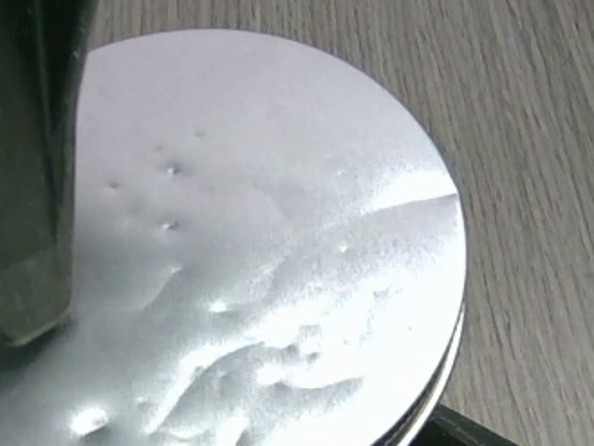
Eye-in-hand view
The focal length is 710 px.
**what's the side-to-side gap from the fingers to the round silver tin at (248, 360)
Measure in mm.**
right by 7

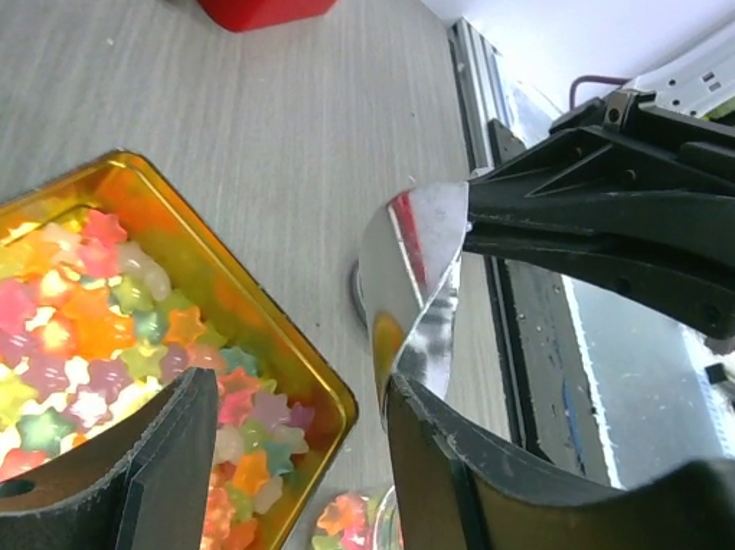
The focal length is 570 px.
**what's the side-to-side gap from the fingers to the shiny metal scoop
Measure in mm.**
right by 31

